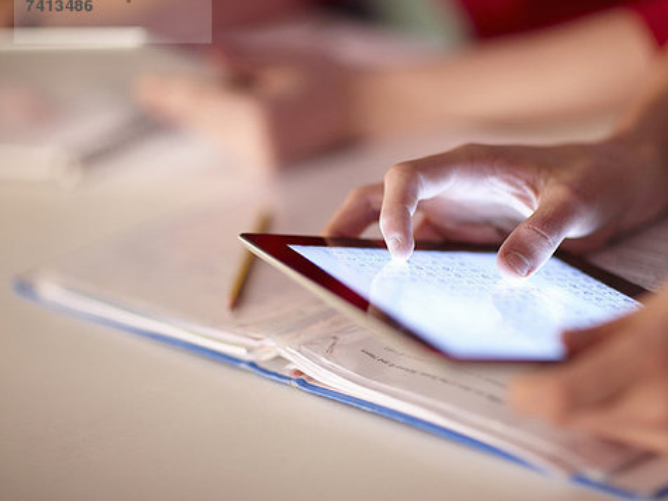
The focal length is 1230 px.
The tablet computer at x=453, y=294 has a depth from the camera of 65.8 centimetres.
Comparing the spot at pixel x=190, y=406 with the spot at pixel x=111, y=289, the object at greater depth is the spot at pixel x=111, y=289.
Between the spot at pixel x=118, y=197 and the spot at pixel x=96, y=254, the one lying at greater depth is the spot at pixel x=118, y=197.
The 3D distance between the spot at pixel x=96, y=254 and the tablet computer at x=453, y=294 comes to 30.3 centimetres.
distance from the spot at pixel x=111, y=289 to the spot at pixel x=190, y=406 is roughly 14.2 centimetres
